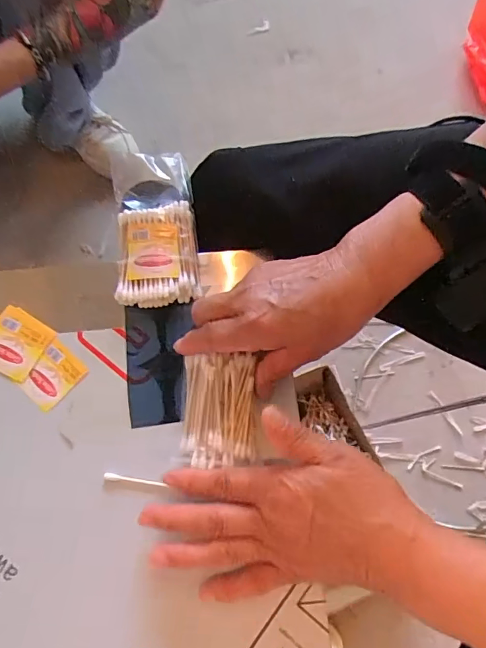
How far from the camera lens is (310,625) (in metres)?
0.298

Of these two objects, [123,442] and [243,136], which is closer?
[123,442]

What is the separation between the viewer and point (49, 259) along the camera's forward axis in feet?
2.776

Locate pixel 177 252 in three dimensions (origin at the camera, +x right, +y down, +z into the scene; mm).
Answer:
(-51, -56, 355)

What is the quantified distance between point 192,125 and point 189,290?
2.774 ft

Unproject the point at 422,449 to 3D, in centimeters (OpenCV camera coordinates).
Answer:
(30.1, 21.1, 76.7)

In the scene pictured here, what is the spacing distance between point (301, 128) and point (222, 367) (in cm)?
96.7

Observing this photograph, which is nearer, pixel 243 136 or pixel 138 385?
pixel 138 385

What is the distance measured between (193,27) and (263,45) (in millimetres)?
173

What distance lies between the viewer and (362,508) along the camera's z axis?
10.28 inches

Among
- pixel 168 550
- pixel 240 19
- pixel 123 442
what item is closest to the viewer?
pixel 168 550

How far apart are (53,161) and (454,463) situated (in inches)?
35.40

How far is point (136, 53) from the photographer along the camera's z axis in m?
0.920

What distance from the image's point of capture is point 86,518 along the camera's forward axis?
31.6 centimetres

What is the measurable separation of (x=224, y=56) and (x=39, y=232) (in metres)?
0.568

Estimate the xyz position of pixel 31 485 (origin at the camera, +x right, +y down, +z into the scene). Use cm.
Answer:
(-14.8, 11.3, 32.0)

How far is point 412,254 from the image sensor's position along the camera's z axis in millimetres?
280

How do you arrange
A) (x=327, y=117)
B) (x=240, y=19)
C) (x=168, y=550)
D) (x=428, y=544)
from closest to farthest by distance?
(x=428, y=544) < (x=168, y=550) < (x=240, y=19) < (x=327, y=117)

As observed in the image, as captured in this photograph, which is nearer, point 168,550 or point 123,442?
point 168,550

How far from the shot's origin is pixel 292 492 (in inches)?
10.68

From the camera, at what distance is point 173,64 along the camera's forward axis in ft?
3.191

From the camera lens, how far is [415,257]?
28.1 centimetres

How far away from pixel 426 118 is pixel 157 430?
102.2 cm
